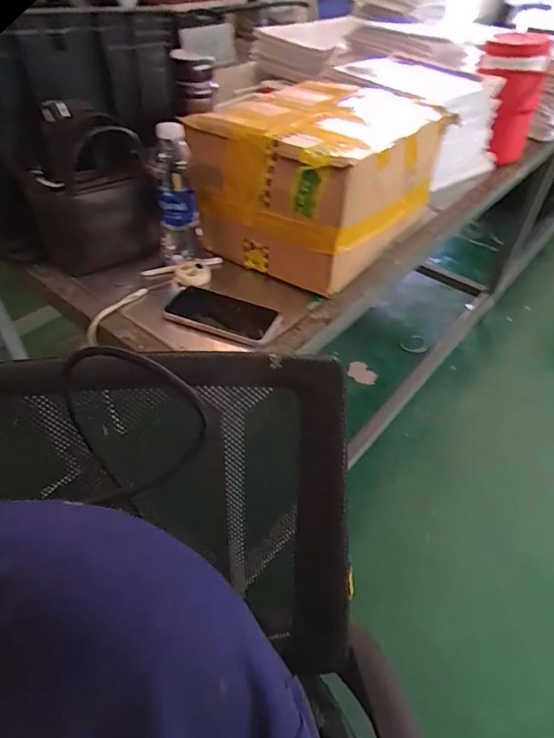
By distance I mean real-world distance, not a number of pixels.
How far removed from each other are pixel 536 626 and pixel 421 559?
28.6 centimetres

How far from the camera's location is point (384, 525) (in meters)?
1.270

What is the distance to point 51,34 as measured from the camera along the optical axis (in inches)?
24.84

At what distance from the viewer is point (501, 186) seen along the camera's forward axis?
1052 millimetres

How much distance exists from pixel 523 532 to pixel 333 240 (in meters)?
1.063

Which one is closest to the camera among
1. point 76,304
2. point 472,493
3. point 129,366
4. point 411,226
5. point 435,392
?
point 129,366

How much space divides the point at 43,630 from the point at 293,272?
0.639 m

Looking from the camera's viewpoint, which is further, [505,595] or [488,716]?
[505,595]

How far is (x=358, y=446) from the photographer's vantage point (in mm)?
1283

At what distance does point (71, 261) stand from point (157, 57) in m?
0.377

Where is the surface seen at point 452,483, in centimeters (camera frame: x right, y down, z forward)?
(52.2, 34.0, 136.5)

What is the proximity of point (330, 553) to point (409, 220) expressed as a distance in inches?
24.78

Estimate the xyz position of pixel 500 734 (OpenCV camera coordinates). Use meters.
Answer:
(0.451, 0.738, 0.929)

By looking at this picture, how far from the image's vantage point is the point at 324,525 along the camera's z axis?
363mm

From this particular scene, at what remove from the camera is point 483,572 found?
119.6cm

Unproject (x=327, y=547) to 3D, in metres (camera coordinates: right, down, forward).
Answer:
(0.040, 0.144, 0.370)

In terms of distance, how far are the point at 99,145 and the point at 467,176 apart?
2.719 feet

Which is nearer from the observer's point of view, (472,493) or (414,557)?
(414,557)

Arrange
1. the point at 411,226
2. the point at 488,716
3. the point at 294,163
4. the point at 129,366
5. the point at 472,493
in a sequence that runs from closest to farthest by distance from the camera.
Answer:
the point at 129,366 < the point at 294,163 < the point at 411,226 < the point at 488,716 < the point at 472,493

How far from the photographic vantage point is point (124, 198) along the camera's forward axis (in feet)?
2.312

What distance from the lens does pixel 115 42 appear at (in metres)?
0.697

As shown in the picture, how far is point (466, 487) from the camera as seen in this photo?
136.4 cm

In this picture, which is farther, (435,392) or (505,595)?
(435,392)
